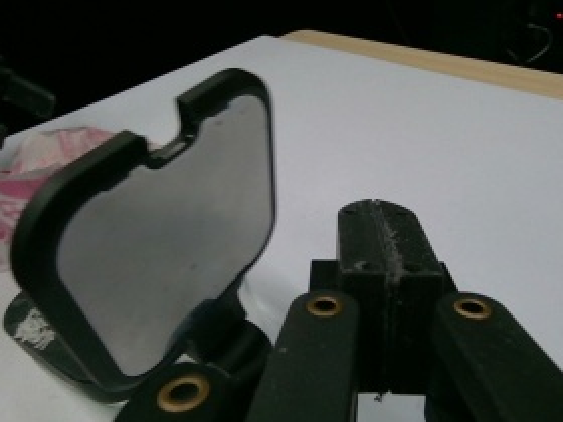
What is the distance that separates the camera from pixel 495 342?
0.196ft

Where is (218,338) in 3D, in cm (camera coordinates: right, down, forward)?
(-2.1, 4.3, 15.1)

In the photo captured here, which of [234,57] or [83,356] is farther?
[234,57]

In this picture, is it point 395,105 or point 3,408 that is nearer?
point 3,408

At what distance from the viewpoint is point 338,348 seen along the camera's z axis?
6.2 cm

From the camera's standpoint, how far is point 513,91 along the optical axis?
1.268ft

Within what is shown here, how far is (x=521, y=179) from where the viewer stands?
0.290 metres

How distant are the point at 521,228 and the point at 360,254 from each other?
21.8 centimetres

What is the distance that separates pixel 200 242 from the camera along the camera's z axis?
0.122 m

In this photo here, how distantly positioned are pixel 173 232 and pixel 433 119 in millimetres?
325

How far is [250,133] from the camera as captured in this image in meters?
0.120

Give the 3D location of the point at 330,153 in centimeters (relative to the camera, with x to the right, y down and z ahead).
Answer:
(4.3, -4.9, 37.0)

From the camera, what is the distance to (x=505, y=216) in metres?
0.268

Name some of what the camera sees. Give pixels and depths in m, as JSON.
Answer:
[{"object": "lid", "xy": [155, 234], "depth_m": 0.107}]

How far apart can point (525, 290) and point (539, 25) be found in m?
1.339

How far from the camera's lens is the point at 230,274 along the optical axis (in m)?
0.142

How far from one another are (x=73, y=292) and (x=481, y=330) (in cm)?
7.8

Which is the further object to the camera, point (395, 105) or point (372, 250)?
point (395, 105)
